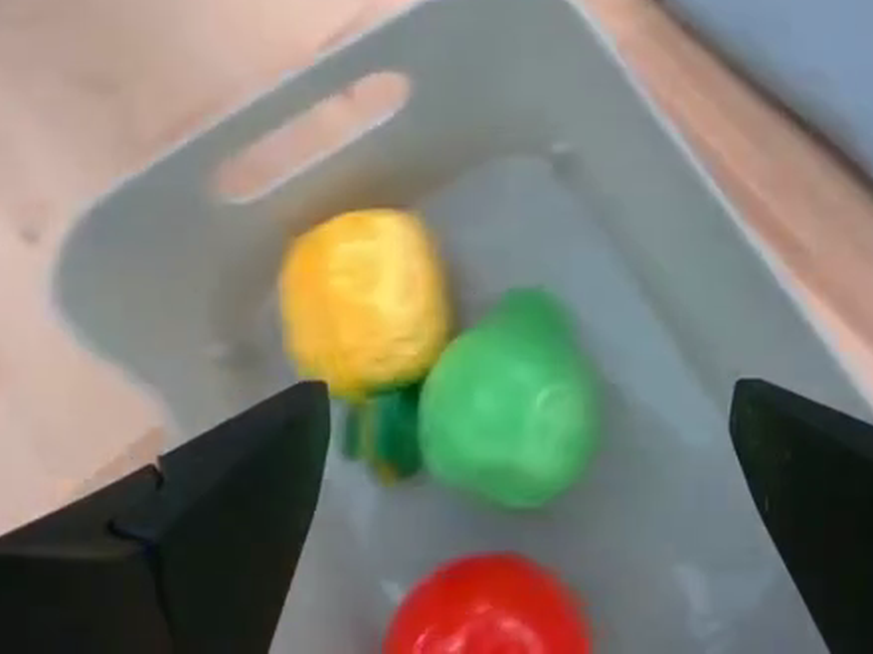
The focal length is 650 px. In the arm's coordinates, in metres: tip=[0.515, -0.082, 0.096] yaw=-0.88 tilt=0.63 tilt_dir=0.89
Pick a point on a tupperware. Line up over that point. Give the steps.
Tupperware: at (458, 48)
Where the gripper would land: (549, 433)
Gap right in the picture ≈ -0.018 m
Gap up in the picture ≈ 0.091 m
Picture right, in the arm's axes = (cos(yaw), sin(yaw)) = (cos(-0.88), sin(-0.88)) = (0.637, -0.771)
Picture up, in the arm's axes = (-sin(yaw), cos(yaw)) = (0.771, 0.637)
Move = gap right * picture right + gap up * picture up = -0.018 * (0.637, -0.771) + 0.091 * (0.771, 0.637) = (0.059, 0.072) m
Target = tip + move = (0.515, -0.082) + (0.059, 0.072) = (0.574, -0.010) m
Distance to move = sqrt(0.059^2 + 0.072^2) = 0.093 m
Lined up before moving (within 0.02 m)? 0.093 >= 0.02, so no
